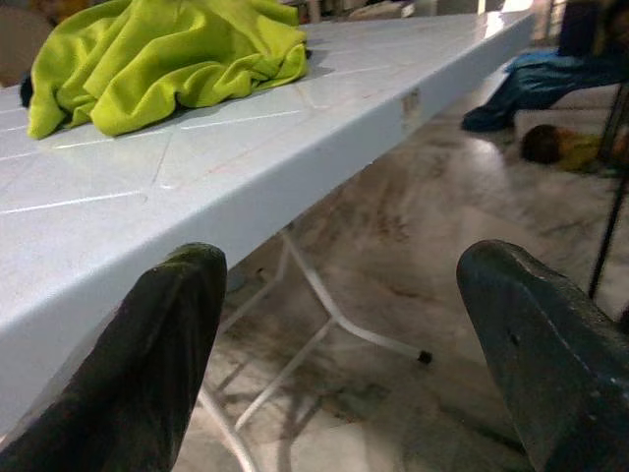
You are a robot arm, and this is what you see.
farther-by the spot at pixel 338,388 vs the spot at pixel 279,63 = 54.8 centimeters
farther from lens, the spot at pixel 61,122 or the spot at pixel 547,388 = the spot at pixel 61,122
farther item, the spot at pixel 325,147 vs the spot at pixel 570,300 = the spot at pixel 325,147
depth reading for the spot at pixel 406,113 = 33.5 centimeters
